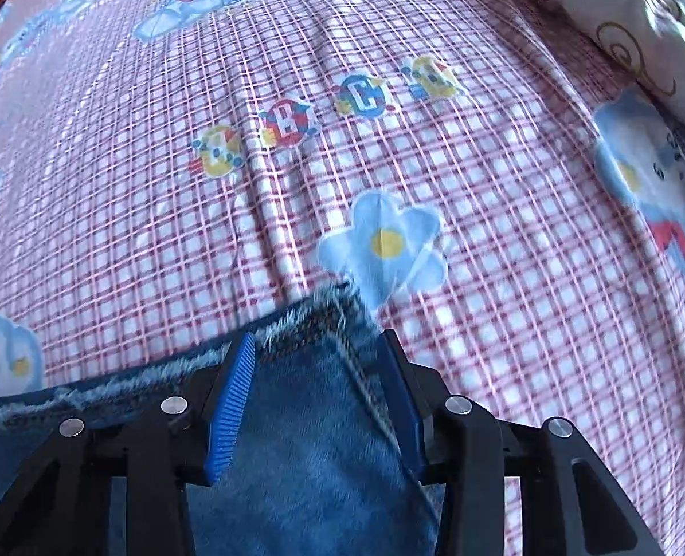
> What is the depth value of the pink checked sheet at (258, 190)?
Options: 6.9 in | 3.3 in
6.9 in
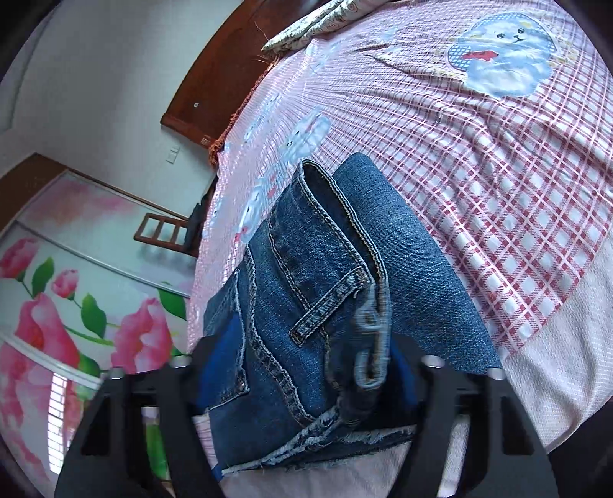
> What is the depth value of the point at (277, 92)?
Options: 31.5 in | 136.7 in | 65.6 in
31.5 in
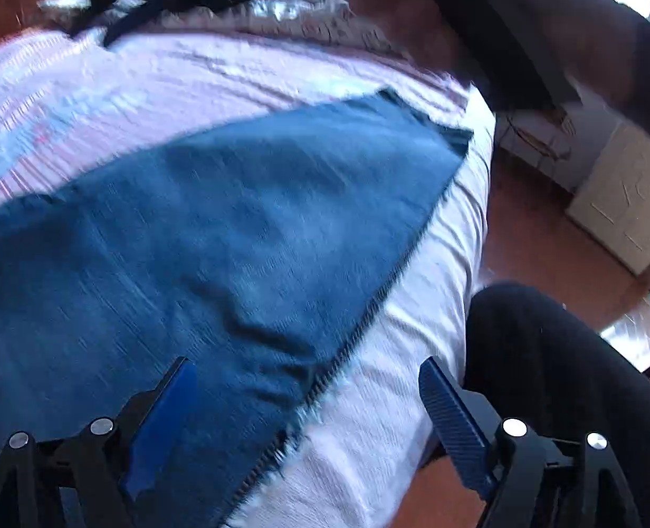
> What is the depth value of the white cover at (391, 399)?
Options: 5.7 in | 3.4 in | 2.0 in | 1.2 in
5.7 in
